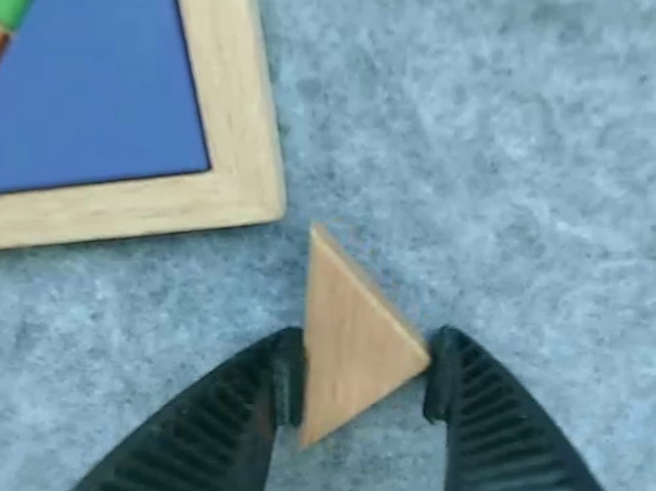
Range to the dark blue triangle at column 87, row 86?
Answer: Roughly 108 mm.
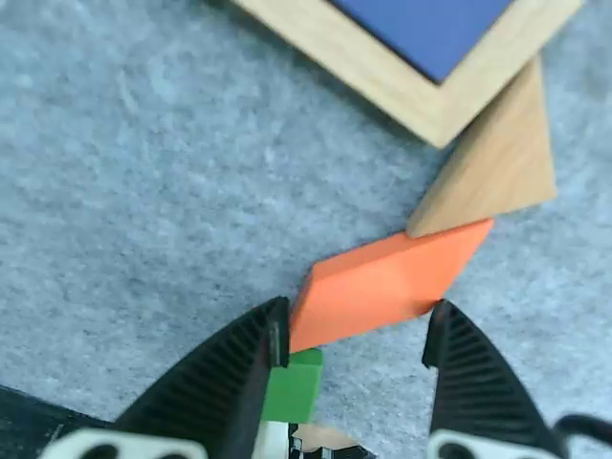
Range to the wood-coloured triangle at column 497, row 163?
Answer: Roughly 97 mm.
